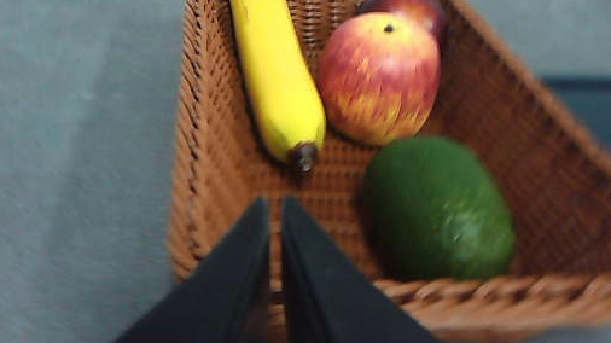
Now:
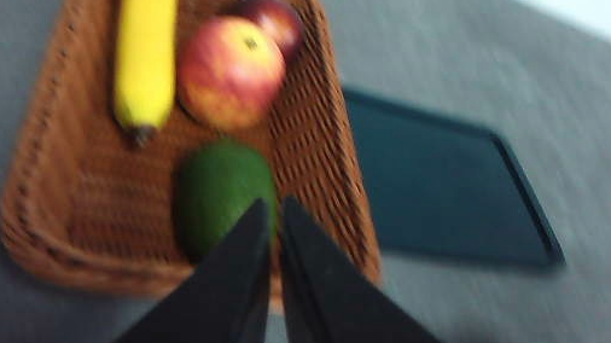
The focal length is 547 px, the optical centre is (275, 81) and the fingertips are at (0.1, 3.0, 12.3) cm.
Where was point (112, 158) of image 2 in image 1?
[279, 200]
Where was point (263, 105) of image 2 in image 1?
[429, 97]
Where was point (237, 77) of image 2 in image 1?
[389, 67]
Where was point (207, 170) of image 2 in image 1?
[394, 169]
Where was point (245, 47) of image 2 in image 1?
[386, 34]
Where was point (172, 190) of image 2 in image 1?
[359, 220]
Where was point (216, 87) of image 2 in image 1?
[369, 87]
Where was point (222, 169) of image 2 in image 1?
[413, 161]
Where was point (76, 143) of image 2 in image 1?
[234, 182]
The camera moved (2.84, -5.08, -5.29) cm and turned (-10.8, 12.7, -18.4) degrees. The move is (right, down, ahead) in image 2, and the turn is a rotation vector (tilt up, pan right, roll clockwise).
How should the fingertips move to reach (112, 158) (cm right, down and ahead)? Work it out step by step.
In image 1: (279, 200)
Lens distortion: small
Corrected for the turn = (279, 200) rotated by (10.8, -12.7, 18.4) degrees = (137, 74)
Disparity in y = 74 - 158 = -84 px
Pixels from centre = 74 - 81 = -7 px
Depth = (focal length * move down - pixels from centre * move ahead) / disparity = (547 * (-5.08) - (-7) * (-5.29)) / (-84) = (-2778.76 - 37.03) / (-84) = -2815.79 / (-84) = 33.5 cm
Right of the camera = (x - centre x) * depth / focal length = (112 - 275) * 33.5 / 547 = -10.0 cm
Down from the camera = (y - centre y) * depth / focal length = (158 - 81) * 33.5 / 547 = 4.7 cm
Offset = (right, down, depth) - fingertips = (-10.0, 4.7, 33.5) - (0.1, 3.0, 12.3) = (-10.1, 1.7, 21.2) cm
Between the fingers? no
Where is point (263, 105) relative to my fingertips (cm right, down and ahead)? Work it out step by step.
In image 1: (429, 97)
Lens distortion: small
Corrected for the turn = (429, 97) rotated by (10.8, -12.7, 18.4) degrees = (310, 23)
Disparity in y = 23 - 105 = -82 px
Pixels from centre = 23 - 81 = -58 px
Depth = (focal length * move down - pixels from centre * move ahead) / disparity = (547 * (-5.08) - (-58) * (-5.29)) / (-82) = (-2778.76 - 306.82) / (-82) = -3085.58 / (-82) = 37.6 cm
Right of the camera = (x - centre x) * depth / focal length = (263 - 275) * 37.6 / 547 = -0.8 cm
Down from the camera = (y - centre y) * depth / focal length = (105 - 81) * 37.6 / 547 = 1.6 cm
Offset = (right, down, depth) - fingertips = (-0.8, 1.6, 37.6) - (0.1, 3.0, 12.3) = (-0.9, -1.4, 25.3) cm
Between the fingers? no
